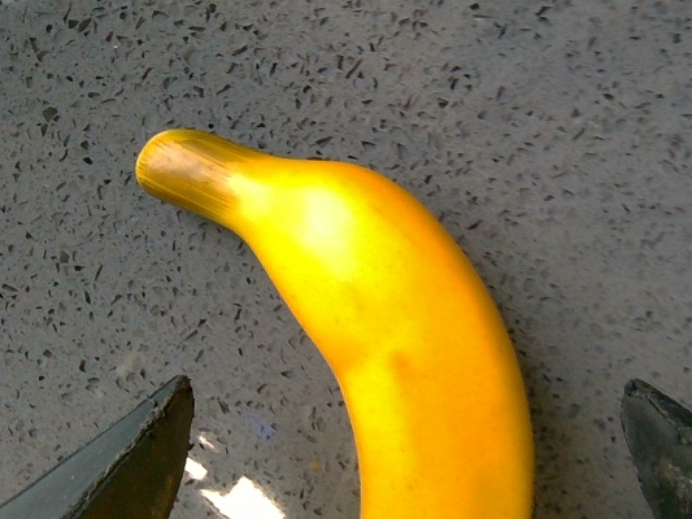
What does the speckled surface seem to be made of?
Stone or a stone-like material

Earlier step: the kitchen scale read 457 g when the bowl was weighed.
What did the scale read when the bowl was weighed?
The scale read 457 g.

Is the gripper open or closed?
The gripper is open.

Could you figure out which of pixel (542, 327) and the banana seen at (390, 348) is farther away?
Pixel (542, 327).

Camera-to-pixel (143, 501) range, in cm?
8.0 centimetres.

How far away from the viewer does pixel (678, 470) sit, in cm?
8.0 centimetres.

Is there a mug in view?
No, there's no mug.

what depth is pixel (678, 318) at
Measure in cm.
12.7 centimetres.

